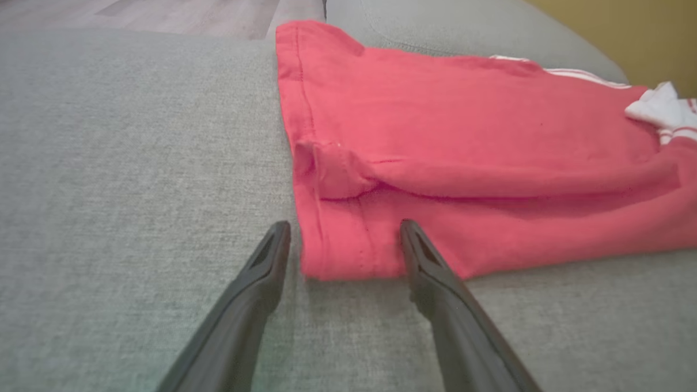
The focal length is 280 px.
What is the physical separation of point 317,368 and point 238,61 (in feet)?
0.71

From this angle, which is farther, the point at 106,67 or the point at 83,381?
the point at 106,67

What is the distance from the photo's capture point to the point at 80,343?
0.08 m

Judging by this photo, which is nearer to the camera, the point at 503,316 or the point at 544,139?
the point at 503,316

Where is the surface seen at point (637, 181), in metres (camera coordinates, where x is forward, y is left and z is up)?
(0.152, -0.160, 0.008)

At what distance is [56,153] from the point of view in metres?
0.12

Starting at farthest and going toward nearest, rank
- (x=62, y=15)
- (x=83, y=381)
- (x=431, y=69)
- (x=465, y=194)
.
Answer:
1. (x=62, y=15)
2. (x=431, y=69)
3. (x=465, y=194)
4. (x=83, y=381)

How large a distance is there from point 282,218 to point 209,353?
2.52 inches

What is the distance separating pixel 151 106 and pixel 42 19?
1.57m

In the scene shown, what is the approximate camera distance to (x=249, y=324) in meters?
0.07

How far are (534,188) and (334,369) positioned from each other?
0.12 m

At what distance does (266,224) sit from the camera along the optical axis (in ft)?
0.37

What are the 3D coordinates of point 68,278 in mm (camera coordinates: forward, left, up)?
(88, 94, -27)

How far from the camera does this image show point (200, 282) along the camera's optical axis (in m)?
0.09

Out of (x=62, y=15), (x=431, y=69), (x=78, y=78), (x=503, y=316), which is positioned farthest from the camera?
(x=62, y=15)

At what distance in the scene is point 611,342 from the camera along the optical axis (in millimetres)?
101

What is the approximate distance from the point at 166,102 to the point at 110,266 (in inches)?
4.21

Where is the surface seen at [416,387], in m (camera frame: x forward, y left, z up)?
(0.083, -0.021, -0.059)

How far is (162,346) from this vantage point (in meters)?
0.08

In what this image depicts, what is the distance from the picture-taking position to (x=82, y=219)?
0.10 metres

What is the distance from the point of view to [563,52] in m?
0.51

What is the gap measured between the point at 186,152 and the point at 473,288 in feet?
0.46

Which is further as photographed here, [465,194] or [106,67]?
[106,67]
